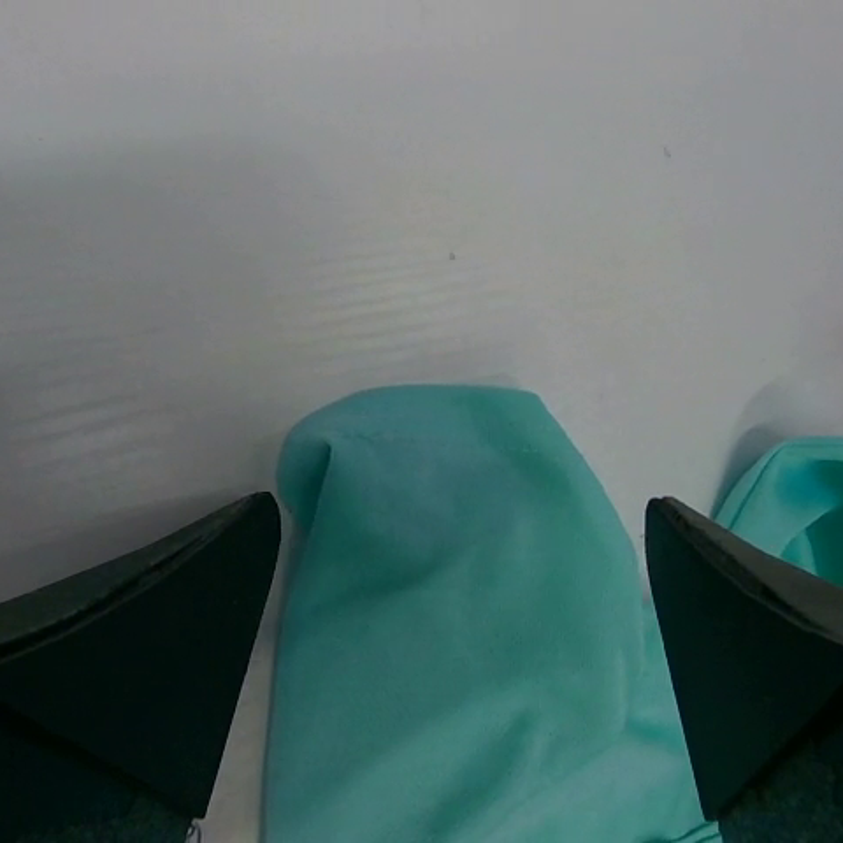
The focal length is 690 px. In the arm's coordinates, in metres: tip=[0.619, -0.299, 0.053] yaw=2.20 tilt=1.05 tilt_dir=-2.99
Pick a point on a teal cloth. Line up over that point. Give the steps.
Teal cloth: pixel (475, 689)
Where the gripper would land: (405, 499)
Offset right in the image ~ 0.022 m
Offset up in the image ~ -0.052 m
Image right, in the arm's axes = (cos(yaw), sin(yaw)) = (cos(2.20), sin(2.20)) = (-0.589, 0.808)
Image up, in the arm's axes = (-sin(yaw), cos(yaw)) = (-0.808, -0.589)
Move = offset right * image right + offset up * image up = 0.022 * (-0.589, 0.808) + (-0.052) * (-0.808, -0.589) = (0.029, 0.048) m
Target = tip + move = (0.619, -0.299) + (0.029, 0.048) = (0.648, -0.251) m
Distance to move = sqrt(0.029**2 + 0.048**2) = 0.056 m
Lined up before the move (within 0.02 m)? 0.056 >= 0.02, so no
